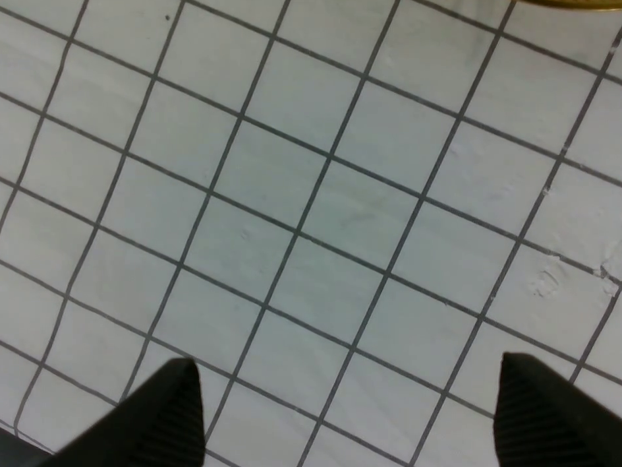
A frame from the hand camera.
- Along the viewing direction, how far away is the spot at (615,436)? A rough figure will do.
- 8 centimeters
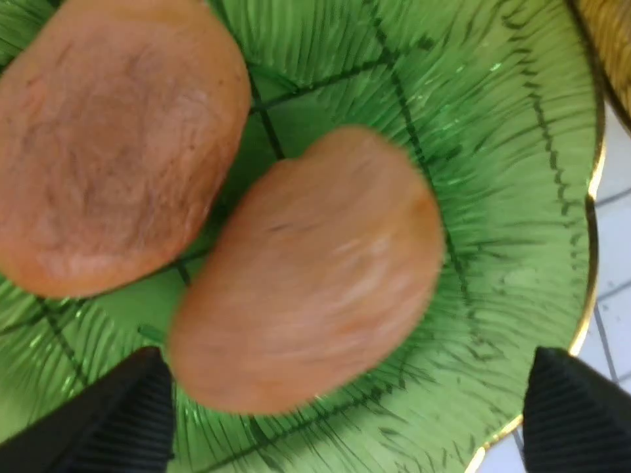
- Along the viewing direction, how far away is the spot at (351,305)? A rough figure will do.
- 15 centimeters
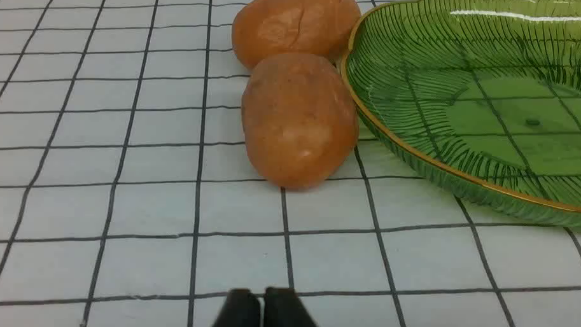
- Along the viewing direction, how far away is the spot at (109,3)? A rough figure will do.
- 50 centimeters
